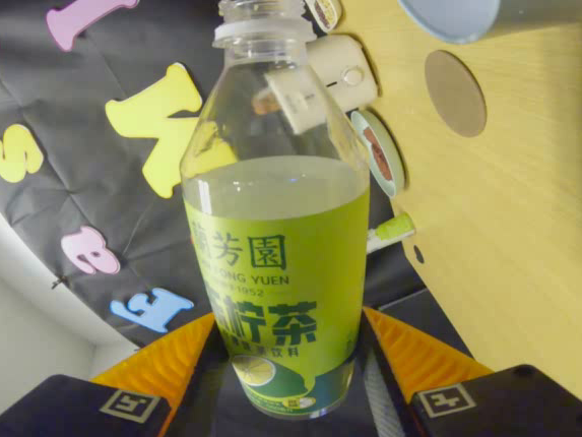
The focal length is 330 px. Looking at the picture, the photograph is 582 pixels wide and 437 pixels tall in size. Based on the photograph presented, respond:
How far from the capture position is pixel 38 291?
1.364 m

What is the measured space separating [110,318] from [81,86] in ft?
3.725

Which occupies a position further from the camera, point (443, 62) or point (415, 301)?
point (415, 301)

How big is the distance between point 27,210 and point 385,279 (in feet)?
4.331

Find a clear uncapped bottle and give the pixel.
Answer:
(276,232)

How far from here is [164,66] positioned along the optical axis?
67.6 centimetres

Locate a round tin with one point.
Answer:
(380, 152)

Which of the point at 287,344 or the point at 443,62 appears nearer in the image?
the point at 287,344

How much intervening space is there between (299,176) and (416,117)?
0.445 metres

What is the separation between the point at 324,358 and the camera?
0.360ft

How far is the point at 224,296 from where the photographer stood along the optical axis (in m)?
0.098

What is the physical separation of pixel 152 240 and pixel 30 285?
1.108 meters

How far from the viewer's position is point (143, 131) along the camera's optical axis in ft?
2.552

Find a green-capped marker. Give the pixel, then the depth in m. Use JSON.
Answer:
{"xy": [390, 232], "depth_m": 0.694}

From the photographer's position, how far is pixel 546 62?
0.461ft

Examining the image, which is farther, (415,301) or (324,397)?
(415,301)

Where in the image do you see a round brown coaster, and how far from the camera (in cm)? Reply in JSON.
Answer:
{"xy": [455, 92], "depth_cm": 29.8}

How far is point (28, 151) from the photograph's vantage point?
0.788 meters

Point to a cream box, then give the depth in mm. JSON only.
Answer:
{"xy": [342, 71], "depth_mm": 438}

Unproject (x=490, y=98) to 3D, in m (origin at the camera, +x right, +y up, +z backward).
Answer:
(0.184, 0.120, -0.239)

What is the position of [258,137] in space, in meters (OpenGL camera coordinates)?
(-0.009, 0.024, -0.083)

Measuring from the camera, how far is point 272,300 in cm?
9.3
